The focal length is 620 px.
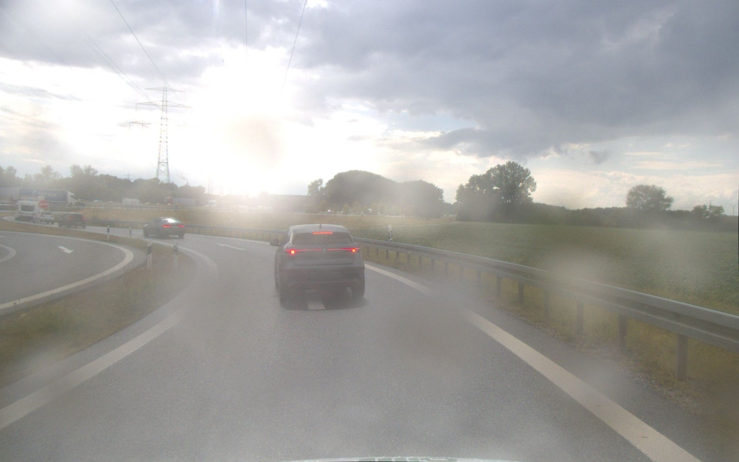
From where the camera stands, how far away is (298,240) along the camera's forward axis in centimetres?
1170

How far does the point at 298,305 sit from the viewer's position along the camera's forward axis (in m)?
11.7

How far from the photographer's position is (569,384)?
19.5ft

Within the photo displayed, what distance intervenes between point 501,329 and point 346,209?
4.09 metres

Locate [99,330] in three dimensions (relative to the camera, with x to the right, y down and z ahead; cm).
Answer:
(-431, 153, 970)

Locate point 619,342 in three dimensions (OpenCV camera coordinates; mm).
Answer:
(2935, 1328, 7493)

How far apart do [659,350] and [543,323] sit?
2317 millimetres

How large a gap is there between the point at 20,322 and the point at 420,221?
15.2 m

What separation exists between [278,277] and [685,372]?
7.38 metres

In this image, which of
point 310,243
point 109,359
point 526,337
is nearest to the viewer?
point 109,359

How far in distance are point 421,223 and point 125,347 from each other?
15.5m

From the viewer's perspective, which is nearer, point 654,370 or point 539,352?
point 654,370

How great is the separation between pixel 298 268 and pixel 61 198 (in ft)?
165

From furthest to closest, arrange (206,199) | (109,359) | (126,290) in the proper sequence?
(206,199), (126,290), (109,359)

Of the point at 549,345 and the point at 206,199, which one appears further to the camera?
the point at 206,199

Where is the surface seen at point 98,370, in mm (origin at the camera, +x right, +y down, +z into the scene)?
(-3089, 1525, 6935)

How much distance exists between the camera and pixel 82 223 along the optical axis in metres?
61.8

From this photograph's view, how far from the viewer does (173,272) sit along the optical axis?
66.0 ft

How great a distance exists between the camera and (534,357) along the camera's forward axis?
7.11m

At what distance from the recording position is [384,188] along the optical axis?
22660 millimetres

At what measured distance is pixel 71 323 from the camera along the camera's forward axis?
30.4 ft

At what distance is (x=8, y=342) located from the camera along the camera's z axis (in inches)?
333

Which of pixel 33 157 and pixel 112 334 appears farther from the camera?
pixel 33 157
